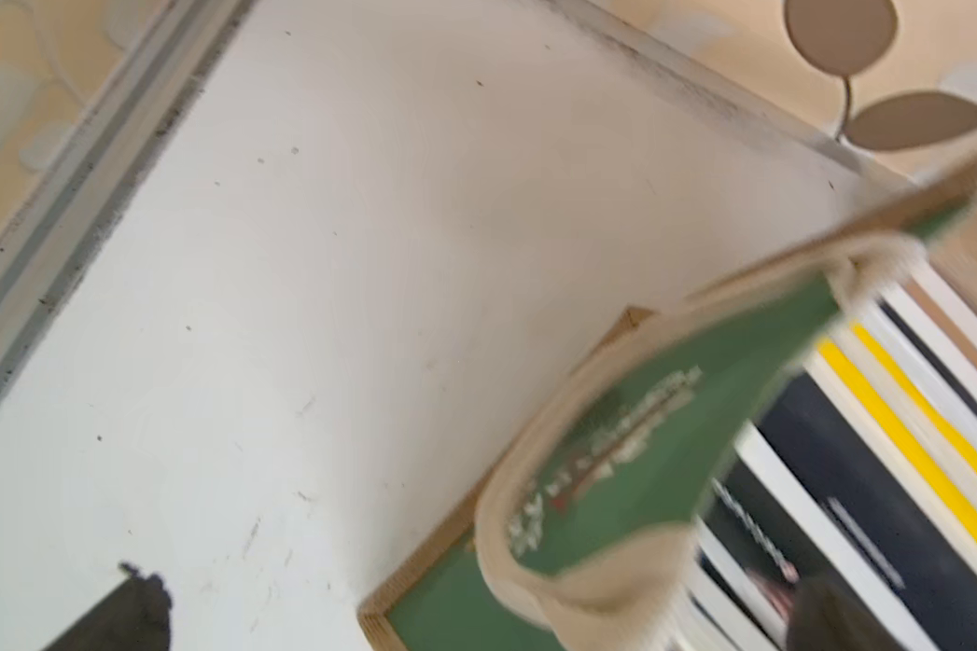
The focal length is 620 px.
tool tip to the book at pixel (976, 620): 23.6 cm
